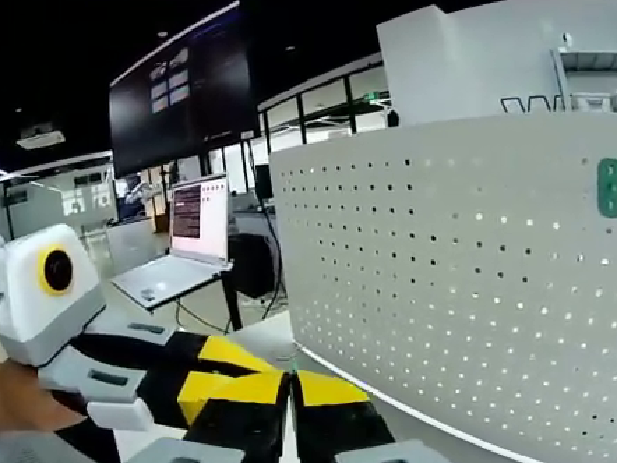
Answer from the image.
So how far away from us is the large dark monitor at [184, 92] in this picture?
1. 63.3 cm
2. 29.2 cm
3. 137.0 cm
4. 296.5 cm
1
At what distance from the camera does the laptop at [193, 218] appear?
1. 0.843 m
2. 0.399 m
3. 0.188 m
1
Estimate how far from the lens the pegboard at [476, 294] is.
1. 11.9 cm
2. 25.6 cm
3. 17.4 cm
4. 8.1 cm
2
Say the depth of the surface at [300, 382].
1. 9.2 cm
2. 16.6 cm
1
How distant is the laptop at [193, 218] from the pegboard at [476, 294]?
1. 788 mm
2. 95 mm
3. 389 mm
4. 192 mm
1
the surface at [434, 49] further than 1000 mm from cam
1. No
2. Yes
2
